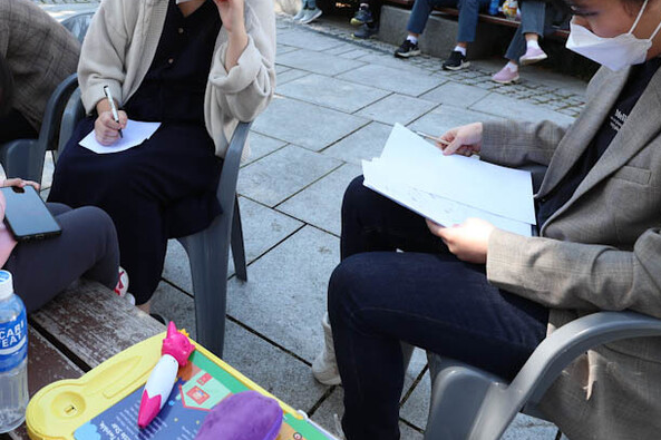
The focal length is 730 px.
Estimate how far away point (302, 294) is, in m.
1.846
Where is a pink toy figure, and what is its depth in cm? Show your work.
Position in the image: (164, 373)
Endpoints: (141, 428), (181, 332)
Apparent span = sqrt((181 - 141)^2 + (428 - 332)^2) = 104 px
Actual span: about 12.6 cm
Depth = focal length * actual span / apparent span = 730 * 12.6 / 104 = 88.4 cm
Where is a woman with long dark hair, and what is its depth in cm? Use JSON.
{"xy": [173, 80], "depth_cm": 169.5}
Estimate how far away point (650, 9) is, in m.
1.026
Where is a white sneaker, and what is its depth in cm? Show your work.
Position in the image: (327, 359)
Endpoints: (326, 313), (328, 385)
Apparent span = sqrt((328 - 326)^2 + (385 - 313)^2) = 72 px
Actual span: about 15.1 cm
Depth = focal length * actual span / apparent span = 730 * 15.1 / 72 = 153.1 cm
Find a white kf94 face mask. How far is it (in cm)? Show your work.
Position in the image: (614, 46)
Endpoints: (569, 49), (655, 36)
Apparent span = sqrt((655 - 569)^2 + (49 - 36)^2) = 87 px
Actual span: about 13.4 cm
Depth = focal length * actual span / apparent span = 730 * 13.4 / 87 = 112.4 cm
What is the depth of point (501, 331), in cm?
107.8
